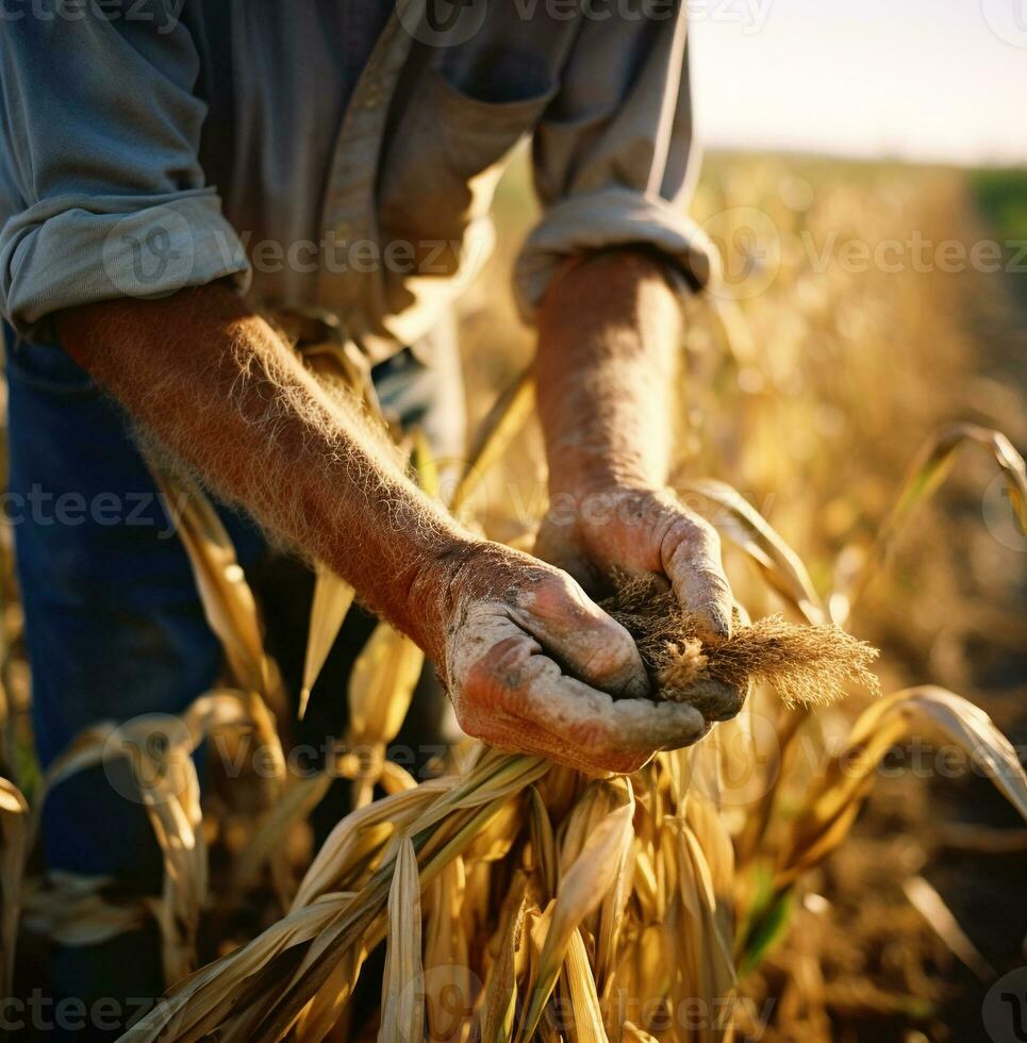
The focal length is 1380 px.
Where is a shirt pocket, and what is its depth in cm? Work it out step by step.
Position in the image: (447, 168)
Endpoints: (407, 253), (479, 100)
Apparent size = sqrt((479 - 407)^2 + (253 - 100)^2) = 169 px
Actual size ≈ 11.7 cm
Distance from the camera = focal length * actual size / apparent size = 1380 * 11.7 / 169 = 95.5 cm
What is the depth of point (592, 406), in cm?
88.9
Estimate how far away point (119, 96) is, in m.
0.775
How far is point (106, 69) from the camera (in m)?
0.772
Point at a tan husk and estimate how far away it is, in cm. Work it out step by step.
Position in the image: (739, 652)
Endpoints: (602, 606), (877, 680)
Apparent size = sqrt((877 - 602)^2 + (680 - 606)^2) = 285 px
Actual size ≈ 14.6 cm
Distance from the camera = focal length * actual size / apparent size = 1380 * 14.6 / 285 = 70.7 cm
